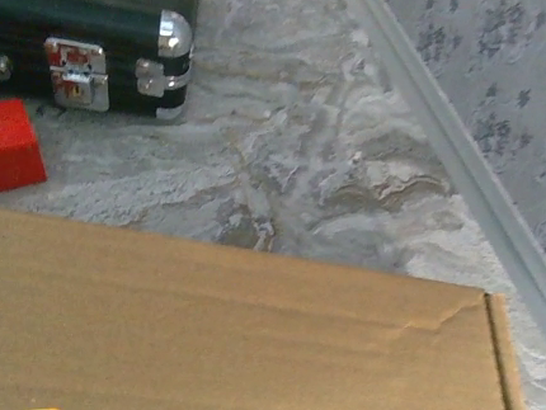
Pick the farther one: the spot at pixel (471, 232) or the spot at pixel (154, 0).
the spot at pixel (471, 232)

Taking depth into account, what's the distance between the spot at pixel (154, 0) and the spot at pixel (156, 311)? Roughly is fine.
16 centimeters

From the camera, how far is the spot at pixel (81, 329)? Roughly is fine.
17 centimeters

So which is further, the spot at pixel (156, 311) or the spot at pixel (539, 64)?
the spot at pixel (539, 64)

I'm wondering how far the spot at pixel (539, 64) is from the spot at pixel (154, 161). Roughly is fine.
28 centimeters

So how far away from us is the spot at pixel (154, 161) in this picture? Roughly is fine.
28 centimeters

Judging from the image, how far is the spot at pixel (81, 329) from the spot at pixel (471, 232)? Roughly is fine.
23 centimeters

